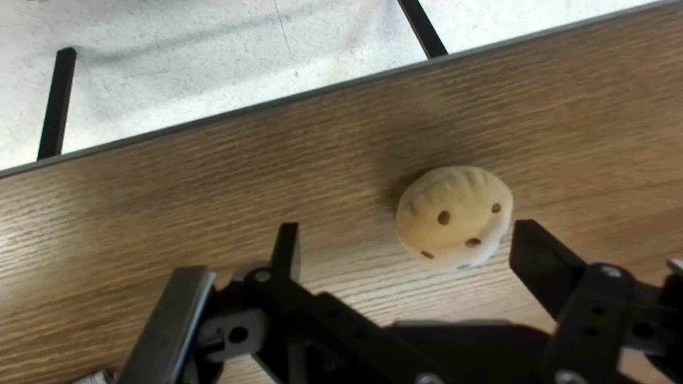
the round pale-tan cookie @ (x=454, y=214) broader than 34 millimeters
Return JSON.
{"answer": true}
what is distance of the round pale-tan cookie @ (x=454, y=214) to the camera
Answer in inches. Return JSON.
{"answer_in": 6}
